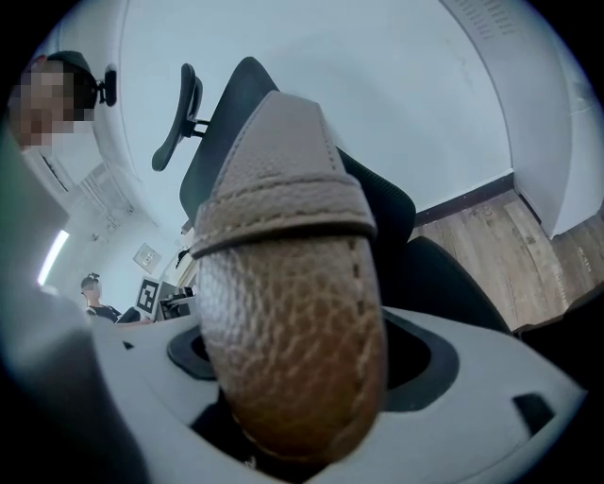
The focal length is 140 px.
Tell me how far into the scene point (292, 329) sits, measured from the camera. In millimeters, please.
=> It's 48 millimeters away.
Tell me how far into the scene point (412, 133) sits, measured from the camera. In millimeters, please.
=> The camera is 320 millimeters from point (412, 133).
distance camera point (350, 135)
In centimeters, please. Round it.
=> Maybe 40 centimeters.
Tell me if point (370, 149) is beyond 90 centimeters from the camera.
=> no
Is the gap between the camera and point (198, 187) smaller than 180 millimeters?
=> no
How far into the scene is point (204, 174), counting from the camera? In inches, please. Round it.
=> It's roughly 14 inches from the lens.
